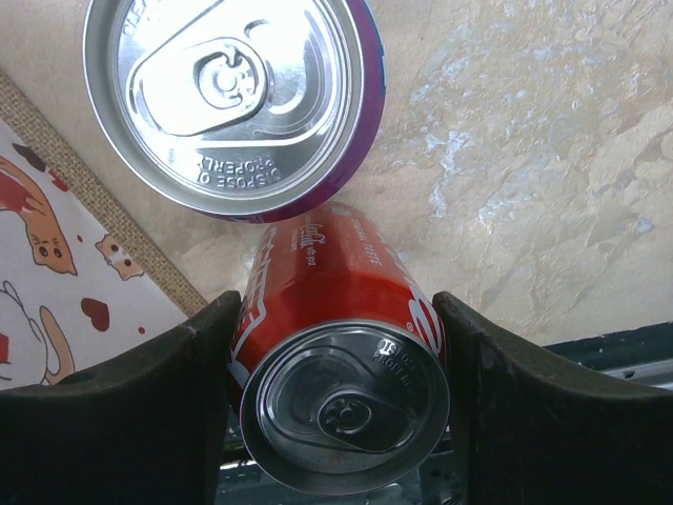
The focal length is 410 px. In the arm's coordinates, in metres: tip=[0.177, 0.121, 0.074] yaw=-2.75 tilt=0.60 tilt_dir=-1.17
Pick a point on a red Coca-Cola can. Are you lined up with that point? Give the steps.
Red Coca-Cola can: at (340, 388)
Where the gripper would land if lowered vertically: (340, 301)
Offset right in the picture ≈ 0.001 m
Offset up in the picture ≈ 0.002 m
Picture right, in the arm's axes = (cos(yaw), sin(yaw)) = (cos(-2.75), sin(-2.75)) = (-0.924, -0.382)
Picture up, in the arm's axes = (-sin(yaw), cos(yaw)) = (0.382, -0.924)
Move = offset right × picture right + offset up × picture up = 0.001 × (-0.924, -0.382) + 0.002 × (0.382, -0.924) = (0.000, -0.002) m
New position = tip + move = (0.177, 0.121) + (0.000, -0.002) = (0.177, 0.119) m
Length of the move = √(0.000² + (-0.002)²) = 0.002 m
Lined up (within 0.02 m)? 0.002 < 0.02, so yes
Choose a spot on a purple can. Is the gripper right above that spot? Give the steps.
Purple can: at (242, 105)
Where the gripper would land if lowered vertically: (340, 301)
Offset right in the picture ≈ -0.019 m
Offset up in the picture ≈ 0.064 m
Picture right, in the arm's axes = (cos(yaw), sin(yaw)) = (cos(-2.75), sin(-2.75)) = (-0.924, -0.382)
Picture up, in the arm's axes = (-sin(yaw), cos(yaw)) = (0.382, -0.924)
Move = offset right × picture right + offset up × picture up = -0.019 × (-0.924, -0.382) + 0.064 × (0.382, -0.924) = (0.042, -0.052) m
New position = tip + move = (0.177, 0.121) + (0.042, -0.052) = (0.219, 0.069) m
Length of the move = √(0.042² + (-0.052)²) = 0.067 m
Lined up (within 0.02 m)? 0.067 ≥ 0.02, so no
